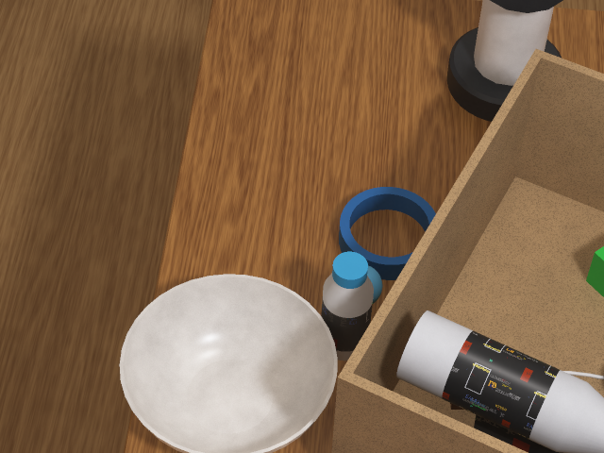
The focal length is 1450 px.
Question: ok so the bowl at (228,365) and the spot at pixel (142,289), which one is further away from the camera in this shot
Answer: spot at pixel (142,289)

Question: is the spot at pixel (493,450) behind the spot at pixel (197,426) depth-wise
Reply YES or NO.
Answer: NO.

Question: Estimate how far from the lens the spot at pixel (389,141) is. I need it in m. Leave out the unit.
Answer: 1.48

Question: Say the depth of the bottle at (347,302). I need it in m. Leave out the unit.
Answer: 1.25

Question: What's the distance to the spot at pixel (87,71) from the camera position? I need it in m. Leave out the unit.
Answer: 2.51

